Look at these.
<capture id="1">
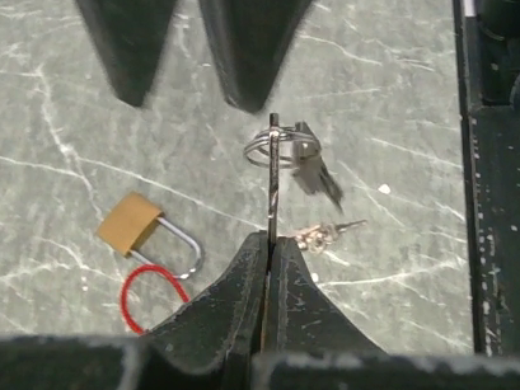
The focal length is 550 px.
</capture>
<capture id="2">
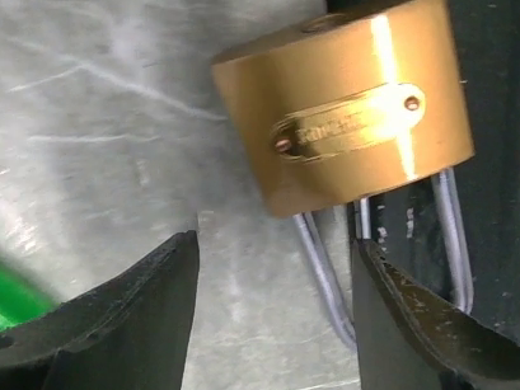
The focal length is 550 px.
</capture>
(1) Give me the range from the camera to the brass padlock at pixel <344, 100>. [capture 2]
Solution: 0.128 m.
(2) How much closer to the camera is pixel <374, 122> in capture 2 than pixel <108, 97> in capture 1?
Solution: 0.530 m.
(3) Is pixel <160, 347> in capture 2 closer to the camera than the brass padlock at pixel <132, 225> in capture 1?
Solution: Yep.
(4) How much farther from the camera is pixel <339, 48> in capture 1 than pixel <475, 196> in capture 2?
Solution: 0.440 m.
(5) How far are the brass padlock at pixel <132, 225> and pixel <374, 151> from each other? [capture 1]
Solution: 0.250 m.
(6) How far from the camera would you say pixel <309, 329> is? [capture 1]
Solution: 0.084 m.
